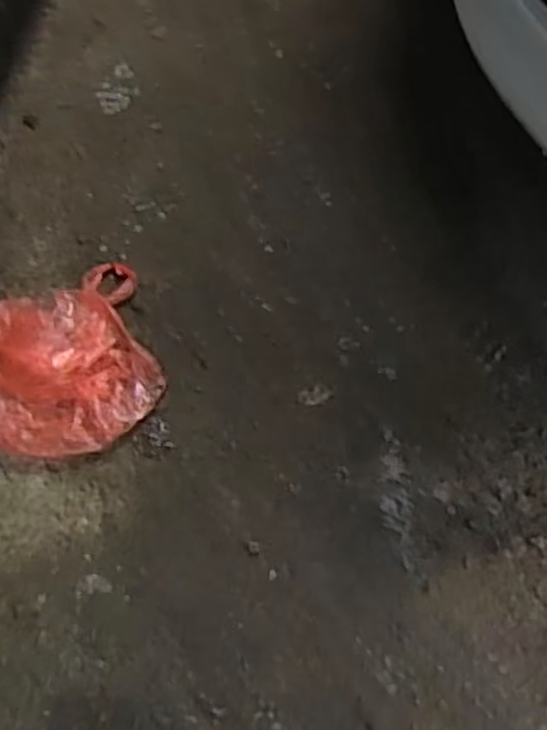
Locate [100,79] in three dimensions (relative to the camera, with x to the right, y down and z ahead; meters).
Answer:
(-0.187, -0.308, 0.857)

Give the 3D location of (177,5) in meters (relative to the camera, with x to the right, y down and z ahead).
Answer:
(-0.116, -0.436, 0.967)

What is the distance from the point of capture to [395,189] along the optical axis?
772 millimetres

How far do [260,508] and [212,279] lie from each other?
8.81 inches

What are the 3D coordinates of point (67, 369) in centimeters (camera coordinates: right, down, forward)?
(-16.2, 0.4, 61.5)

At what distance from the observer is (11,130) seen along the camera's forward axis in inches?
31.59

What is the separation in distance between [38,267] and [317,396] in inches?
10.82

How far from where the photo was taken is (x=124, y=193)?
755 mm

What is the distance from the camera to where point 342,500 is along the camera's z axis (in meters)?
0.580

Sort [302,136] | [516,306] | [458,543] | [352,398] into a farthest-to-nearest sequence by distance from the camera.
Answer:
[302,136], [516,306], [352,398], [458,543]

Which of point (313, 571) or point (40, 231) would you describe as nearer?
point (313, 571)

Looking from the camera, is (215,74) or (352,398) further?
(215,74)

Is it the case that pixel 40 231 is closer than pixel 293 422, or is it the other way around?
pixel 293 422

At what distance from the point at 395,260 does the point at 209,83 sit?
0.313 metres

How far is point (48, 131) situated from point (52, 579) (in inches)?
18.80

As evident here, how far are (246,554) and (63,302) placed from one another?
26.0 centimetres

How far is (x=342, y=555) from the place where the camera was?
1.819ft

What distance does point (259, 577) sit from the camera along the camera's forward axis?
0.541 m

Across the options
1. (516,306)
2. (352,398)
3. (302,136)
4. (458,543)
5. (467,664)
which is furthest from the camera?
(302,136)

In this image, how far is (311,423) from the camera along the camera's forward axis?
2.024ft

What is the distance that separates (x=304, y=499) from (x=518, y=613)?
0.553 feet

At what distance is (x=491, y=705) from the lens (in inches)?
19.62

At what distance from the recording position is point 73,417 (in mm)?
601
